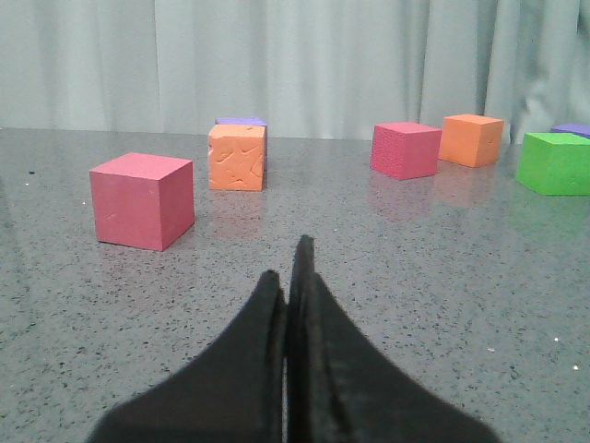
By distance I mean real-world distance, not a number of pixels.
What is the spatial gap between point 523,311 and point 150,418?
29.8cm

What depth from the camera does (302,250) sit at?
133 mm

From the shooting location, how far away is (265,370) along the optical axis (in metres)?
0.07

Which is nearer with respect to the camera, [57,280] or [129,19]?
[57,280]

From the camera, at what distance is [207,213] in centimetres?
43.8

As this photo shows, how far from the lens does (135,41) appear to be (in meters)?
0.73

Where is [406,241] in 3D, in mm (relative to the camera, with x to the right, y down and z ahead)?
(96, 35, 394)

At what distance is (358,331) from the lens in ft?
0.29

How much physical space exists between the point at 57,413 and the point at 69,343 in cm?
5.1

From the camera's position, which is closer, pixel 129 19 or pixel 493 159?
pixel 493 159

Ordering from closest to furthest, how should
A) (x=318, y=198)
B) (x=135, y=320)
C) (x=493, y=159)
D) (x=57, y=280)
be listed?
(x=135, y=320)
(x=57, y=280)
(x=318, y=198)
(x=493, y=159)

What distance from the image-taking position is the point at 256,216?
43.7cm

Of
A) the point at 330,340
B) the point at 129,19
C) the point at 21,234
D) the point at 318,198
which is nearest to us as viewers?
the point at 330,340

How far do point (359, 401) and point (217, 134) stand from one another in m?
0.45

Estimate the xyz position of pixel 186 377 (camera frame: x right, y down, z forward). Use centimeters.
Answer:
(-1.6, 2.7, 6.9)

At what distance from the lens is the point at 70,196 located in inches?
18.57

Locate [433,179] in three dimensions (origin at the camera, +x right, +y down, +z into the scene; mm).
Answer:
(174, -27, 571)

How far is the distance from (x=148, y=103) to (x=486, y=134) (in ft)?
1.74

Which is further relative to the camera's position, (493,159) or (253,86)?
(253,86)

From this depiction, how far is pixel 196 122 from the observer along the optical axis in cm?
77.0

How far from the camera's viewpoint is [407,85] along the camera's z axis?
2.479 ft

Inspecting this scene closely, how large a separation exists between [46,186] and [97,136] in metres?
0.26

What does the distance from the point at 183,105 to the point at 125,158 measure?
39.8 centimetres
